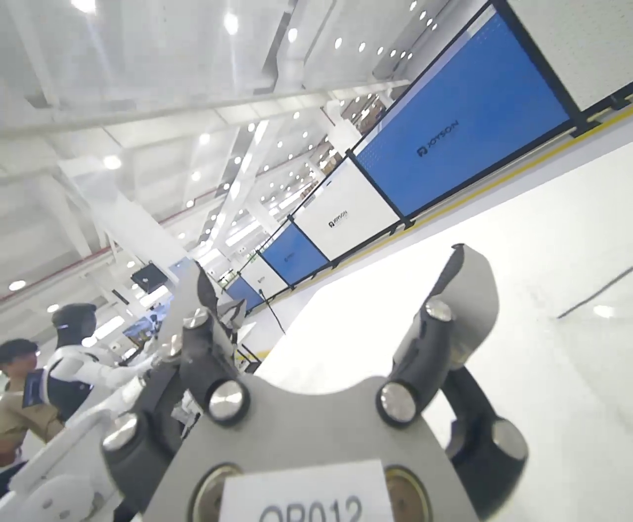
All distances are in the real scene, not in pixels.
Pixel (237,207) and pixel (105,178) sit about three hundred ten centimetres from each other.
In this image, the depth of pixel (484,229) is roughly thirty-nine centimetres.
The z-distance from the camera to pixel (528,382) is eighteen centimetres.
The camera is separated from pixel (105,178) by four hundred thirty-six centimetres.
